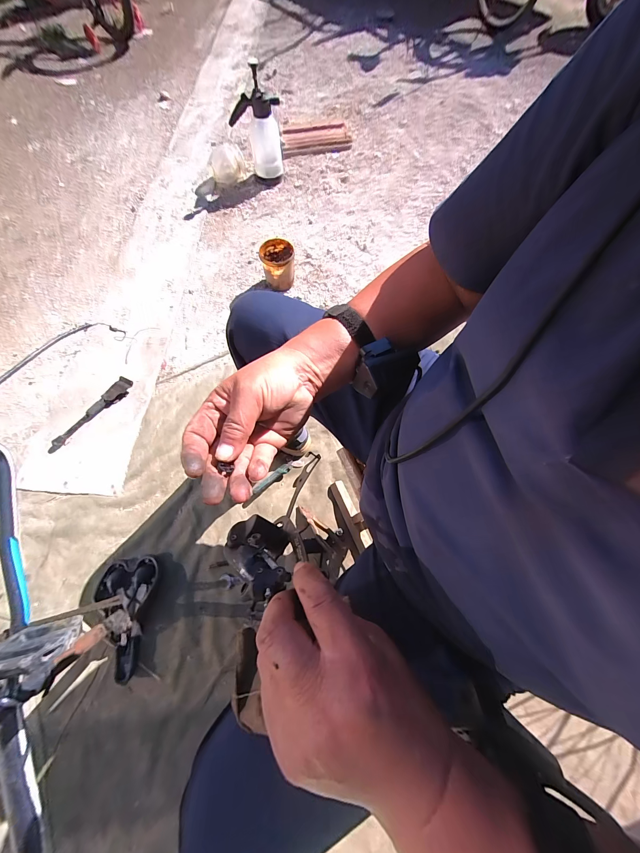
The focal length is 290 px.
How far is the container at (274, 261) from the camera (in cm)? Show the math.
Endpoints: (277, 237), (277, 291)
Actual span ≈ 19.5 cm
Apparent span = 291 - 237 = 54 px
Distance from the camera = focal length * actual span / apparent span = 290 * 19.5 / 54 = 104.7 cm
